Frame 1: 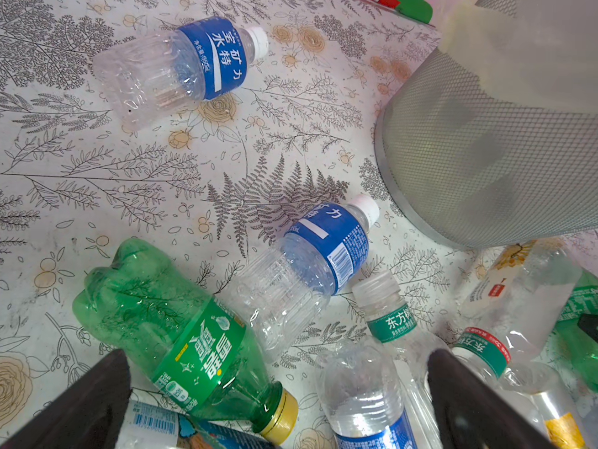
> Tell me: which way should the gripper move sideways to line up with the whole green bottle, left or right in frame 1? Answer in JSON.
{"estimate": "left"}
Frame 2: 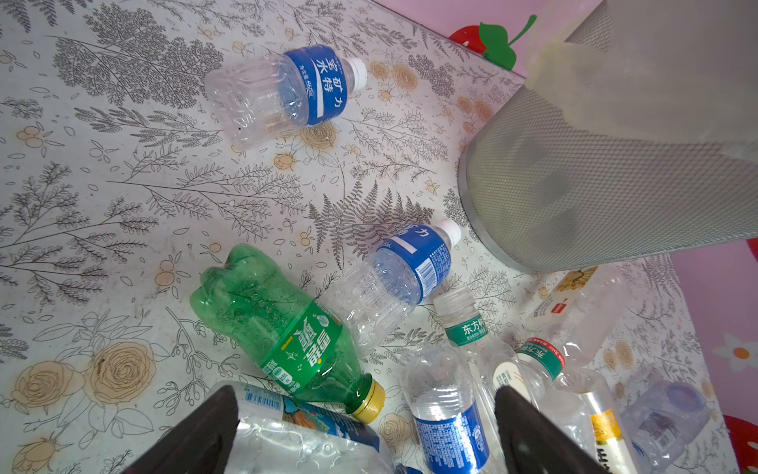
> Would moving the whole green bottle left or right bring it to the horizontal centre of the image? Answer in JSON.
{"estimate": "right"}
